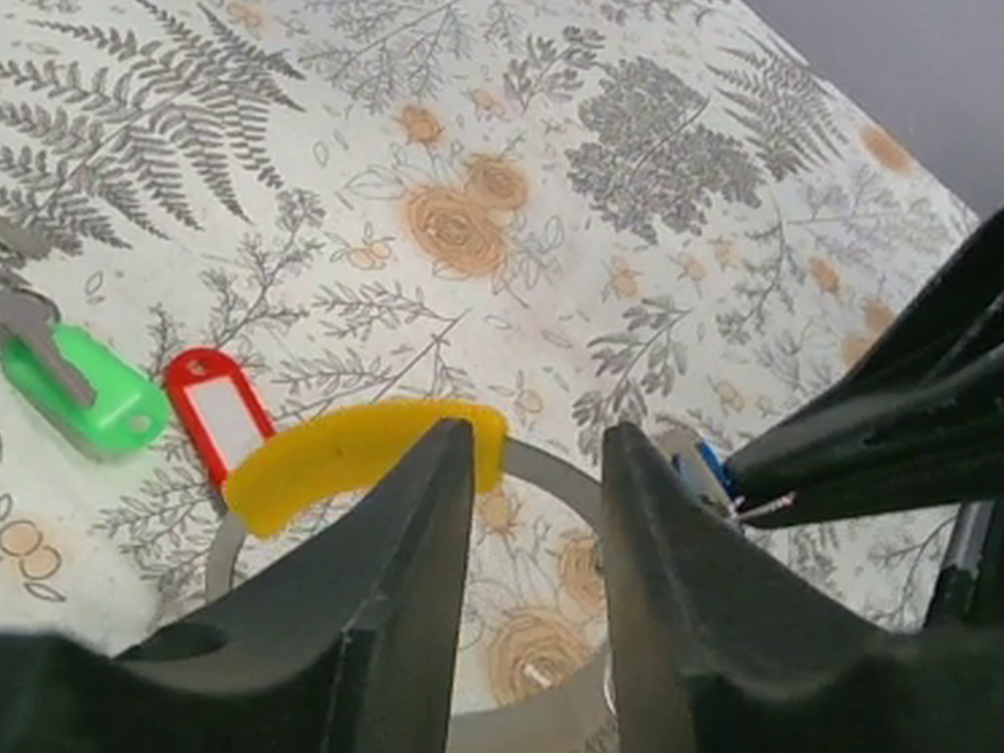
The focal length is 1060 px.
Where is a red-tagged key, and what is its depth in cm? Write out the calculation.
Pixel: (211, 392)
Edges: (185, 428), (254, 392)
Apparent span = sqrt((254 - 185)**2 + (428 - 392)**2) = 78 px
True span ~ 2.2 cm
Depth = focal length * true span / apparent span = 1060 * 2.2 / 78 = 29.9 cm
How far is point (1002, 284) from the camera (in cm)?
19.3
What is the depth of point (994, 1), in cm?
66.6
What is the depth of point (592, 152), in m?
0.48
